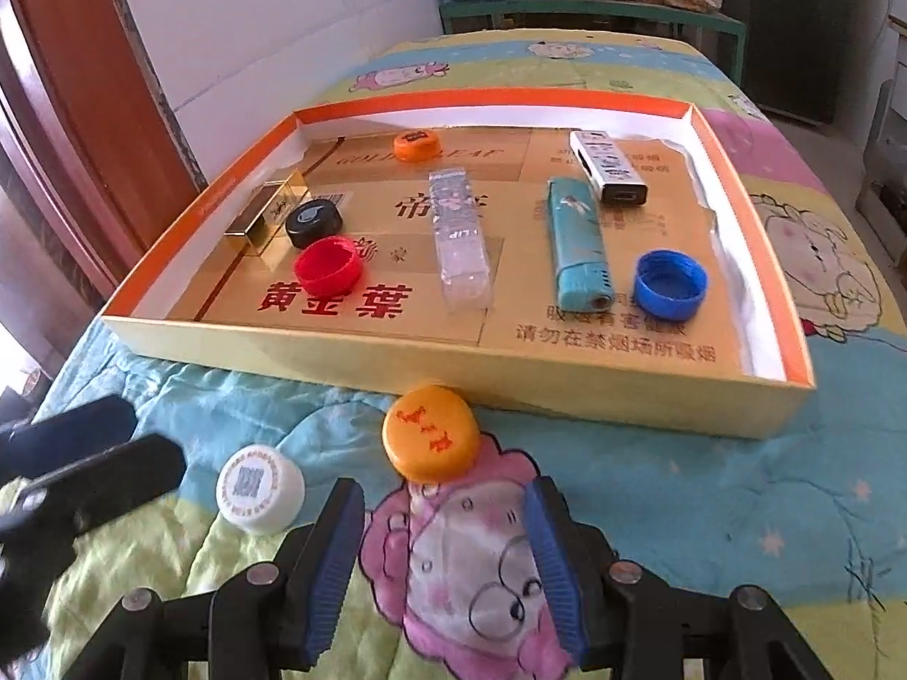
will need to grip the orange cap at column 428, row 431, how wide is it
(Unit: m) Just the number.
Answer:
0.029
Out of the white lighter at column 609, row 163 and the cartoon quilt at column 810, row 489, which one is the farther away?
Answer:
white lighter
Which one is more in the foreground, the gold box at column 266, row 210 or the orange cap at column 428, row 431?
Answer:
orange cap
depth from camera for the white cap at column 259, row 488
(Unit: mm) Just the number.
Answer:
130
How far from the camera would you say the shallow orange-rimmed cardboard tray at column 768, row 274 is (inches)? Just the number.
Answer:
5.2
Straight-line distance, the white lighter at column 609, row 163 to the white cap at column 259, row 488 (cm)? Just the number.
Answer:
22.5
